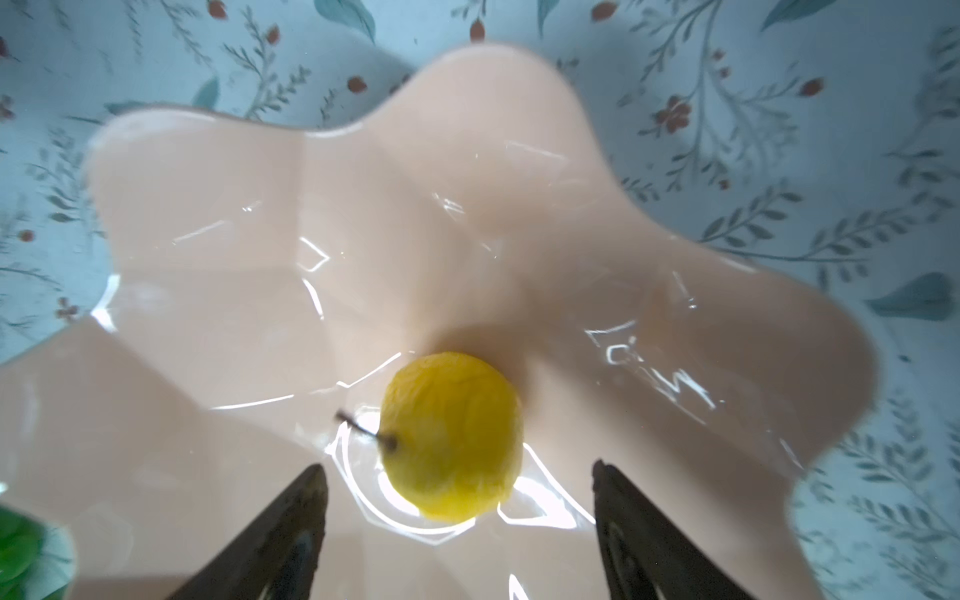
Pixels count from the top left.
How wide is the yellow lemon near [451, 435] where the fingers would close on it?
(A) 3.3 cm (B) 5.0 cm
B
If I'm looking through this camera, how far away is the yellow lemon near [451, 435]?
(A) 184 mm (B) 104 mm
B
